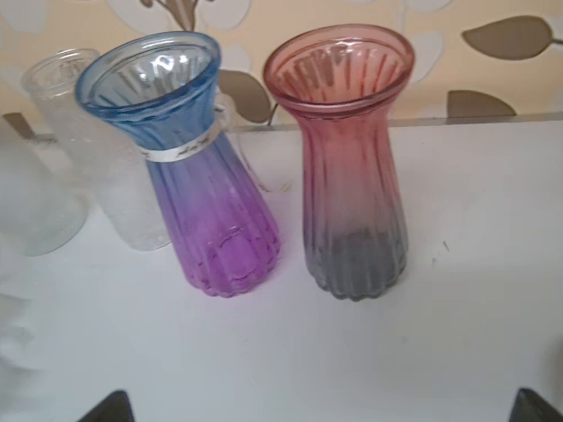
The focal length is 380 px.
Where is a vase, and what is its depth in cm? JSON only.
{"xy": [338, 73], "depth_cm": 28.3}
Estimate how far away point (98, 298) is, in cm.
40.9
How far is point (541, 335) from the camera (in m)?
0.323
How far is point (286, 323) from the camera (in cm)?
36.2
